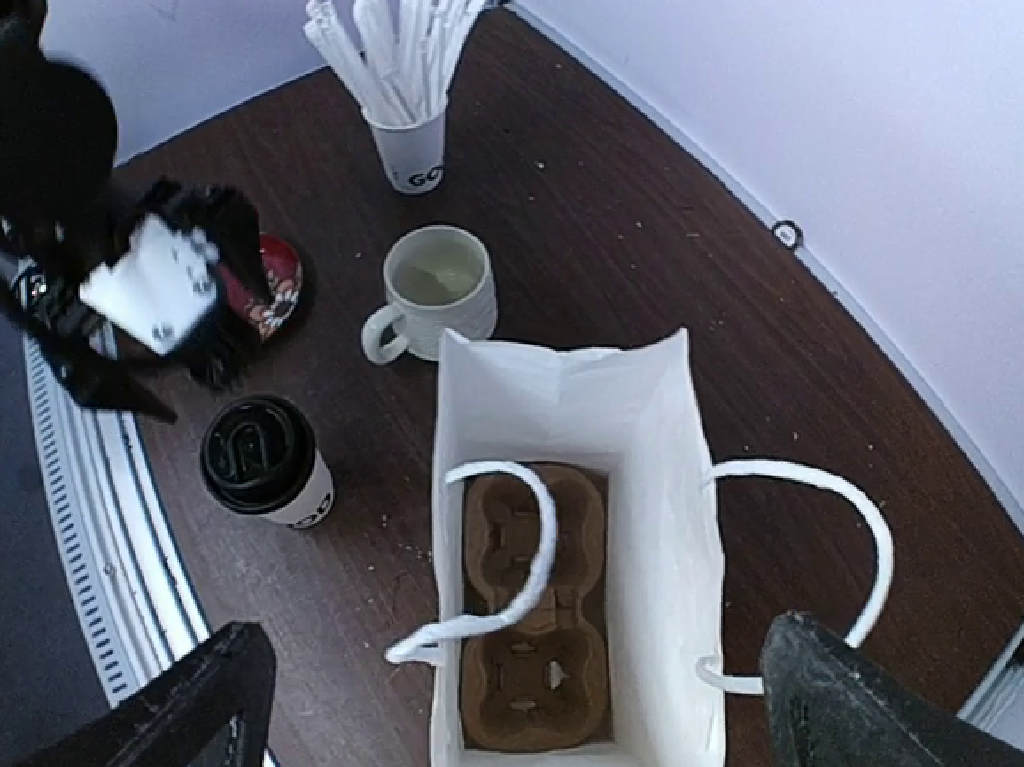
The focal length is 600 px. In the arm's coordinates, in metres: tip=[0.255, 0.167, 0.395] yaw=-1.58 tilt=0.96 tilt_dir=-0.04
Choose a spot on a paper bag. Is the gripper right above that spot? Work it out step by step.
Paper bag: pixel (553, 401)
Where the gripper would land: (501, 668)
Error right in the image ≈ 0.026 m
Error up in the image ≈ 0.131 m
Image right, in the arm's axes = (cos(yaw), sin(yaw)) = (cos(-1.58), sin(-1.58)) = (-0.009, -1.000)
Image up, in the arm's axes = (-sin(yaw), cos(yaw)) = (1.000, -0.009)
Move = error right × image right + error up × image up = 0.026 × (-0.009, -1.000) + 0.131 × (1.000, -0.009) = (0.131, -0.027) m
Goal = tip + move = (0.255, 0.167) + (0.131, -0.027) = (0.386, 0.140) m
Distance to move = √(0.131² + (-0.027)²) = 0.134 m
Lined up (within 0.02 m)? 0.134 ≥ 0.02, so no
